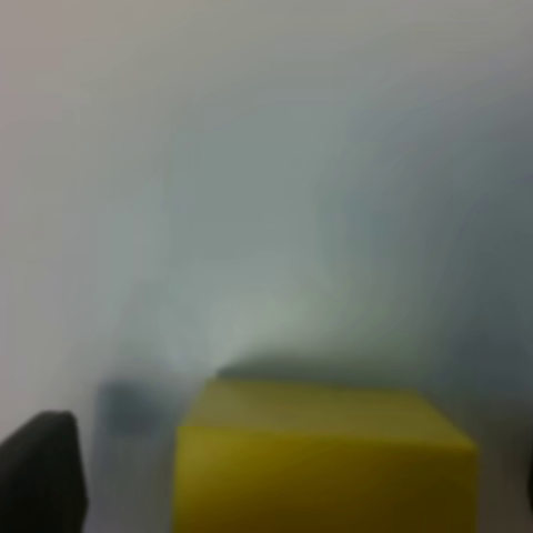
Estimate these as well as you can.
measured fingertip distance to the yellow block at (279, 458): 1.1 in
